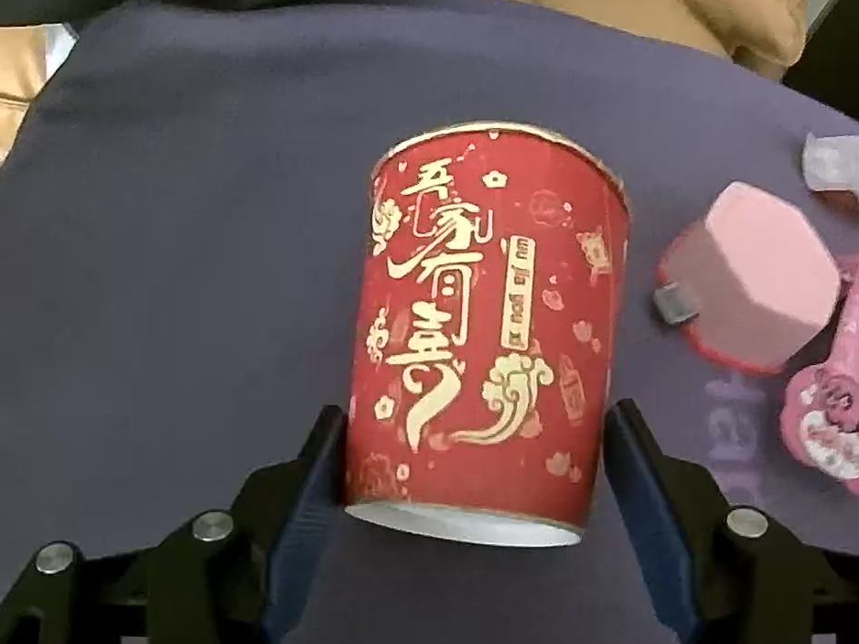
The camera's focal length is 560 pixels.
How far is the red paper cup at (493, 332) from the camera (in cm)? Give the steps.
True size ≈ 5.5 cm
Edge pixels: (359, 319), (612, 345)
Size in the image = sqrt((612 - 359)^2 + (345 - 319)^2) = 254 px
Distance from the camera = focal length * true size / size in the image = 560 * 5.5 / 254 = 12.1 cm
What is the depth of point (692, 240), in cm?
18.3
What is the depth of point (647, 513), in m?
0.089
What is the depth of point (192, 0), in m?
0.220
